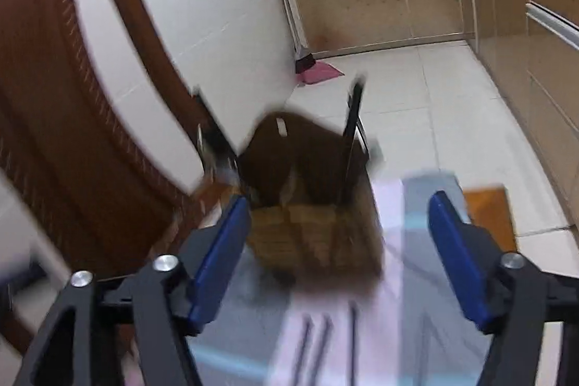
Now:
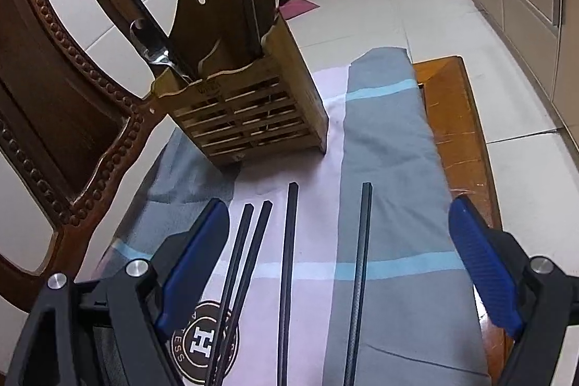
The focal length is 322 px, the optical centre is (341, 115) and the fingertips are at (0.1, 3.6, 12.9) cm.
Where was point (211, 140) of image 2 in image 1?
[272, 252]
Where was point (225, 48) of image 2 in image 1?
[300, 178]
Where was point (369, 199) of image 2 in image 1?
[428, 327]
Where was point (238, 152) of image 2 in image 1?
[297, 266]
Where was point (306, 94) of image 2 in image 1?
[375, 231]
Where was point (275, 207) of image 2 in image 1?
[336, 324]
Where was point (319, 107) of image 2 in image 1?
[381, 238]
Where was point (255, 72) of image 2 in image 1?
[334, 212]
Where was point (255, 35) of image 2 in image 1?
[341, 179]
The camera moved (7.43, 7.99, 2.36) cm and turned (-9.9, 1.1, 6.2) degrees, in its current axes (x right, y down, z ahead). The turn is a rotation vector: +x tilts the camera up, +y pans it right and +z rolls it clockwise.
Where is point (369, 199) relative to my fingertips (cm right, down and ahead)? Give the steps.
Same point in image 1: (428, 327)
Lens distortion: too large to triangulate
Depth by eye ≈ 26.7 cm
Right of the camera ≈ 2.4 cm
Down from the camera ≈ 7.1 cm
Offset = (right, down, depth) - fingertips = (2.4, 7.1, 26.7) - (0.1, 3.6, 12.9) = (2.3, 3.5, 13.8) cm
Would closing now pinch that exact spot? no
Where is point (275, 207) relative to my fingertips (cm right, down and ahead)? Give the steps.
Same point in image 1: (336, 324)
Lens distortion: too large to triangulate
Depth by eye ≈ 29.9 cm
Right of the camera ≈ -6.4 cm
Down from the camera ≈ 8.9 cm
Offset = (right, down, depth) - fingertips = (-6.4, 8.9, 29.9) - (0.1, 3.6, 12.9) = (-6.5, 5.3, 17.0) cm
Would closing now pinch that exact spot? no
